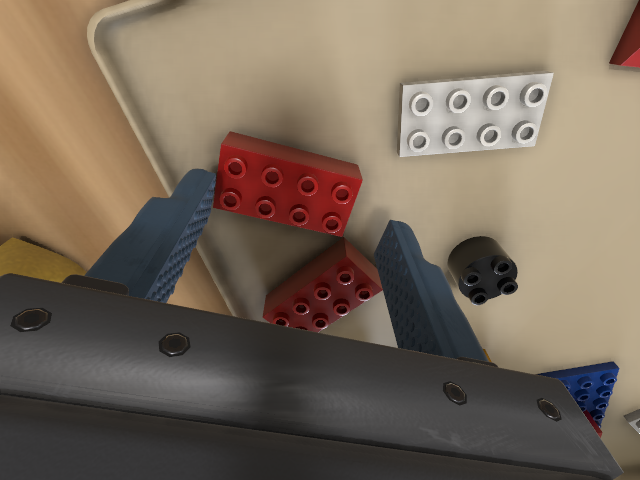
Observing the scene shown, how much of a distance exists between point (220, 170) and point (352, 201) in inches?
2.40

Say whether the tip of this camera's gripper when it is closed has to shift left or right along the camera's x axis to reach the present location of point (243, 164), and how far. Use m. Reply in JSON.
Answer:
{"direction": "left", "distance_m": 0.024}

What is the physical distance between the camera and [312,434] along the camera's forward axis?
52 millimetres

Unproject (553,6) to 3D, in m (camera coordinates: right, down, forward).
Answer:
(0.093, -0.093, 0.141)

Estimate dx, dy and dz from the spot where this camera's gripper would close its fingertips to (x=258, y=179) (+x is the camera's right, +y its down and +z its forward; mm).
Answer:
(-19, -17, 6)

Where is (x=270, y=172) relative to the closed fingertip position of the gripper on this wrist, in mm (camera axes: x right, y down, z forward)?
(-14, -20, 3)

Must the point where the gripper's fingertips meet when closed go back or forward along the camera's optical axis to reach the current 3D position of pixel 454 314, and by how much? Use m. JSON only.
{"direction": "back", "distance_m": 0.045}

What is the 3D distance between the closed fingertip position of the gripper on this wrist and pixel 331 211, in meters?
0.021

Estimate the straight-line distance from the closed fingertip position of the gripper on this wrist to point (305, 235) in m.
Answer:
0.046

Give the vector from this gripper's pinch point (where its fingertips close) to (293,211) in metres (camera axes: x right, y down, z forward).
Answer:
(-0.004, -0.003, 0.010)

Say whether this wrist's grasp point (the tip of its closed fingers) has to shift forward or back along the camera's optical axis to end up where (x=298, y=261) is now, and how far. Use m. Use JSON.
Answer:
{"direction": "forward", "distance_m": 0.055}

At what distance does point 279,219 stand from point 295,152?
3.2 centimetres

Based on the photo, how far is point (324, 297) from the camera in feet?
0.629

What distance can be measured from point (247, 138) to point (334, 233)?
0.199 feet

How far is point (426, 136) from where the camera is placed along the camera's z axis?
0.518 ft

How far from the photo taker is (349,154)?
0.172 metres

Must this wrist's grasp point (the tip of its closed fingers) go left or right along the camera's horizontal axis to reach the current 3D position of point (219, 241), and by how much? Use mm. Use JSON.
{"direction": "left", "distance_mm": 48}

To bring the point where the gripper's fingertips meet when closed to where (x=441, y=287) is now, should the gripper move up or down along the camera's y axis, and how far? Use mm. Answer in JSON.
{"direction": "down", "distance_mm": 26}

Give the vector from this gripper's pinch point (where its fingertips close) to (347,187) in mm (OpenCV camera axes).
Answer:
(20, -13, 4)

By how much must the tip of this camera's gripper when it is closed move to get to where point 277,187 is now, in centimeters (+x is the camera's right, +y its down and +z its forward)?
(-1.1, -1.4, 0.8)
